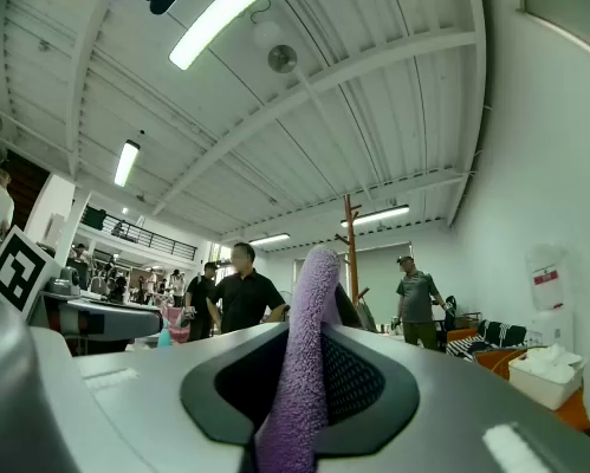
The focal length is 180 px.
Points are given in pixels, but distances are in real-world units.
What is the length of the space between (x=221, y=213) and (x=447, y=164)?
4207 mm

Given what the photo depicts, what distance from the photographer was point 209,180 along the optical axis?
2.692 metres

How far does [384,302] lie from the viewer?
3933mm

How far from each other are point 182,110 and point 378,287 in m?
4.956

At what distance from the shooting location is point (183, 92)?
136.5 centimetres

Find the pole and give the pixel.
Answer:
[351,247]

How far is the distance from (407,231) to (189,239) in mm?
6653

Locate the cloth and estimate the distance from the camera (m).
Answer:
[303,368], 0.078 m

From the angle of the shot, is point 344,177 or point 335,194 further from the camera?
point 335,194

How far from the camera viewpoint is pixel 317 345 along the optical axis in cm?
8.6

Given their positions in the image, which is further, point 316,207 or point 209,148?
point 316,207

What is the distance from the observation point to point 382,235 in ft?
14.020

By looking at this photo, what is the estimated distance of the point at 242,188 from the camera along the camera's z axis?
291.0 centimetres

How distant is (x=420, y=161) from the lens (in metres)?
2.046

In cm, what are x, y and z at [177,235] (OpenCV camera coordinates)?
(-395.6, -2.4, 550.8)

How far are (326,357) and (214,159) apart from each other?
241.9cm

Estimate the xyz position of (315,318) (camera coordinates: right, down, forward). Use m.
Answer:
(0.011, 0.047, 0.096)

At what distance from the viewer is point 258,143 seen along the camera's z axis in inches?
80.58
